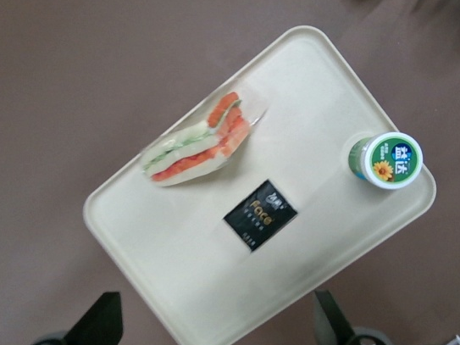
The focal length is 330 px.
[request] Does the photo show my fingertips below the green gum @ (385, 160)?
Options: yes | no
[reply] yes
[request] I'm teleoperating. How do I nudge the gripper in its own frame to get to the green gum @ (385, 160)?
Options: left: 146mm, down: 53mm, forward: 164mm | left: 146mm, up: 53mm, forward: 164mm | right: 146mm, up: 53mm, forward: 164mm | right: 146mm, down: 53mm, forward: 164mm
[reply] right: 146mm, up: 53mm, forward: 164mm
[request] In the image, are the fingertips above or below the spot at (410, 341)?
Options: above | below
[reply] above
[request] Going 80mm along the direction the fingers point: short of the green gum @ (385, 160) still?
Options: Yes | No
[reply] Yes
